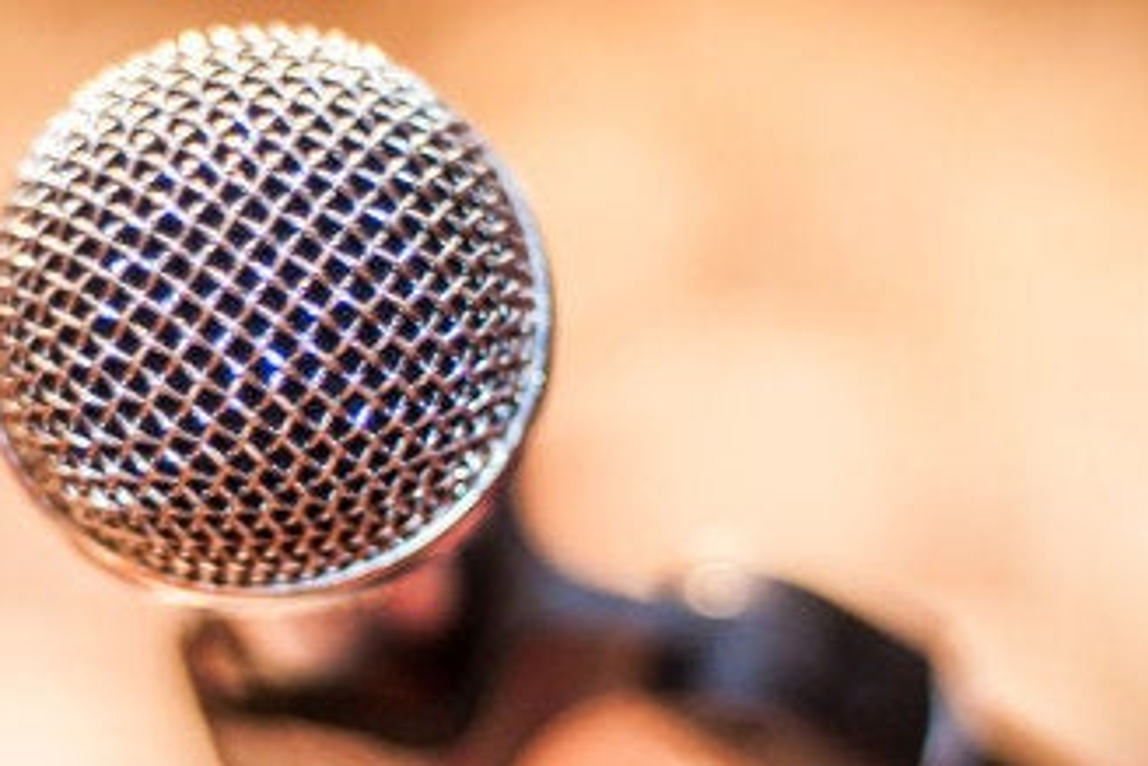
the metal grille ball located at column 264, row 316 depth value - 0.207 metres.
